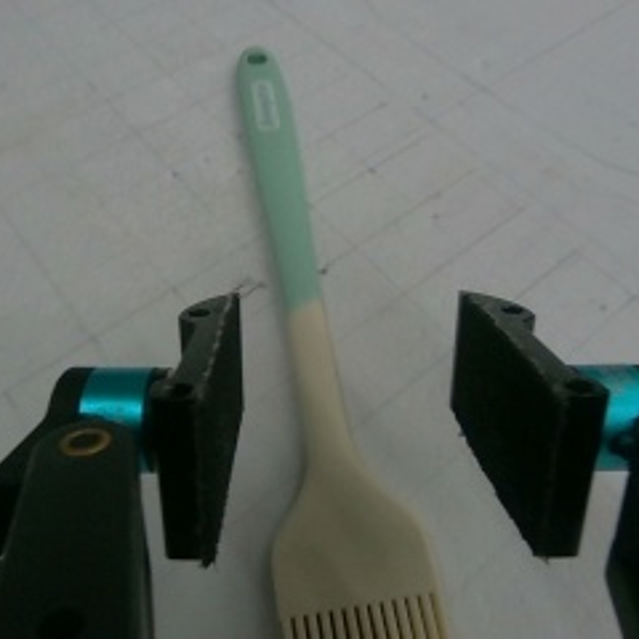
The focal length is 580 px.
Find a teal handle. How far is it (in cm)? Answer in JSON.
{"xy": [267, 118], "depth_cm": 18.4}
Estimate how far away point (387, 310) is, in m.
0.15
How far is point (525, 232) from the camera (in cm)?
16.4
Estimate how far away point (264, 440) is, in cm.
13.2
